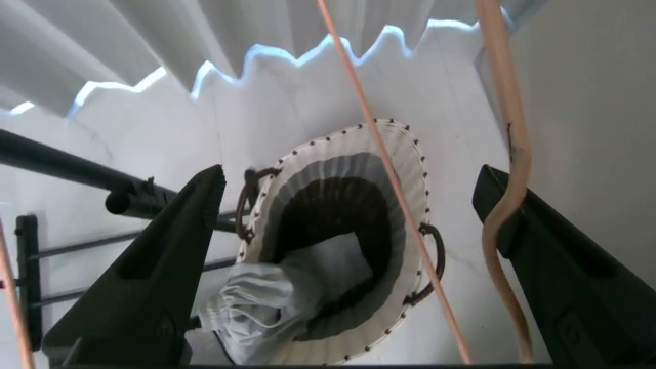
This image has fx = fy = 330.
Q1. Given 32 cm, is the spot at [653, 177] nearer the camera than that?
A1. no

Q2. What's the camera depth reading for the spot at [75, 205], in centimetres? Roughly is fine.
A2. approx. 107 cm

Q3. Check if the spot at [258, 28] is closer to camera than the spot at [324, 145].
A3. no

Q4. In the actual world, the spot at [324, 145] is how far from the spot at [445, 125], in centimetres? Roughly is fine.
A4. approx. 62 cm

Q5. Q: distance between the spot at [258, 28] and the spot at [131, 160], in centimetres? Roughly is fine.
A5. approx. 60 cm

Q6. Roughly how far is the spot at [75, 205] from the spot at [204, 153] in the actual scene, in centimetres? Roughly is fine.
A6. approx. 45 cm

Q7. What's the camera's distance to the spot at [445, 125], in centimetres? Roughly is fine.
A7. approx. 112 cm

Q8. i need the depth for the spot at [204, 153]
(Unit: centimetres) Roughly is fine.
A8. approx. 110 cm

